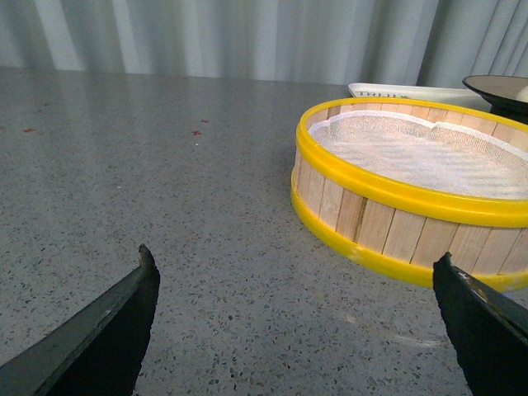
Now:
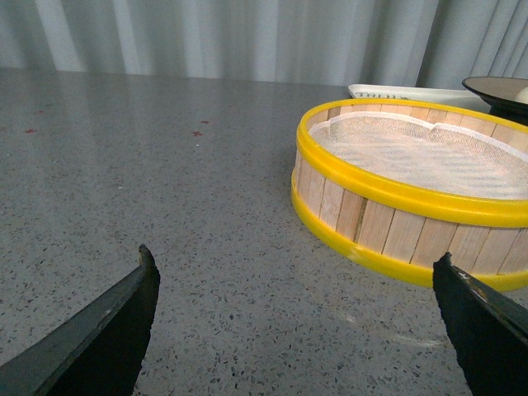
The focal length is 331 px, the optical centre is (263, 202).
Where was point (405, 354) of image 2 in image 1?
[405, 355]
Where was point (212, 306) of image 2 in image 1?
[211, 307]
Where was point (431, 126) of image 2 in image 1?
[431, 125]
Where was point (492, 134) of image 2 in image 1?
[492, 133]
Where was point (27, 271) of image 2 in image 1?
[25, 272]
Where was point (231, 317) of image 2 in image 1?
[230, 317]
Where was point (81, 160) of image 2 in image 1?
[80, 159]
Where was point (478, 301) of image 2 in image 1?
on the gripper
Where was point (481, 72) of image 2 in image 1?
[481, 71]
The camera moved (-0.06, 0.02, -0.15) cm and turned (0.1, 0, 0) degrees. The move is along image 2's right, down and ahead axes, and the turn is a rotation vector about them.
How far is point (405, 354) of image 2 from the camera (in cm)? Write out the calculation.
Match in image 1: (405, 355)
Lens distortion: small
Without the rotation = (405, 355) rotated by (-0.1, 0, 0) degrees = (405, 356)
Parallax in y = 356 - 354 = 2 px, too small to triangulate
Depth ≈ 17.2 cm
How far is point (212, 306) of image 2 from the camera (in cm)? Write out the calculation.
Match in image 1: (211, 307)
Lens distortion: small
Without the rotation = (211, 307) rotated by (-0.1, 0, 0) degrees = (211, 308)
Parallax in y = 308 - 306 = 2 px, too small to triangulate
Depth ≈ 19.2 cm
